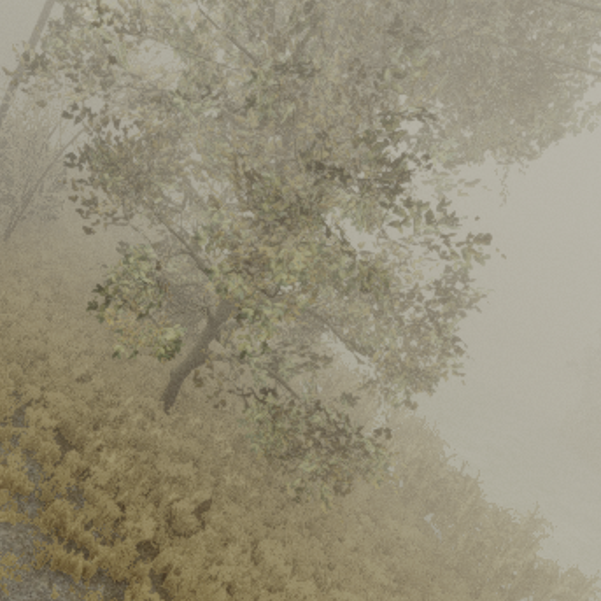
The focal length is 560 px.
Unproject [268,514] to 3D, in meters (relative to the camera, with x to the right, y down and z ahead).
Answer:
(-0.74, 4.82, 12.31)

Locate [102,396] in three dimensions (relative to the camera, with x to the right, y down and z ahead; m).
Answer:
(-4.90, 2.40, 13.38)

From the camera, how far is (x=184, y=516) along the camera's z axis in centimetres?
1043

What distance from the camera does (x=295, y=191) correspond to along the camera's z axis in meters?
8.26

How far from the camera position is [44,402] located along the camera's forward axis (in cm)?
1200

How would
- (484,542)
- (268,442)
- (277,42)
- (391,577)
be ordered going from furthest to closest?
(484,542)
(391,577)
(268,442)
(277,42)

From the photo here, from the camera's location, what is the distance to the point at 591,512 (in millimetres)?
27224

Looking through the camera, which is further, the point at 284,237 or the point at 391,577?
the point at 391,577

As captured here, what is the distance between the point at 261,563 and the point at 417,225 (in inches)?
270

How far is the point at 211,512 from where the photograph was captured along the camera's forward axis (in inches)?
438

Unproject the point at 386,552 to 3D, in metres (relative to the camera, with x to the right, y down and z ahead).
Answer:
(2.09, 6.31, 13.83)

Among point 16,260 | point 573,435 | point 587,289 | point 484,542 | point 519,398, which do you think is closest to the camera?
point 484,542

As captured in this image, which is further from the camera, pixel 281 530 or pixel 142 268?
pixel 281 530

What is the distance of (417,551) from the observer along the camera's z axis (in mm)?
13600

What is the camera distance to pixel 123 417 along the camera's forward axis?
12763mm

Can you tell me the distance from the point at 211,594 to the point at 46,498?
326cm

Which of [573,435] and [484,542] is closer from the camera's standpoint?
[484,542]

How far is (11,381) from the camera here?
11.5 metres

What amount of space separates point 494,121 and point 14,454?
11001 mm

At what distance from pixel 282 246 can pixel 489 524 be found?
11645 millimetres
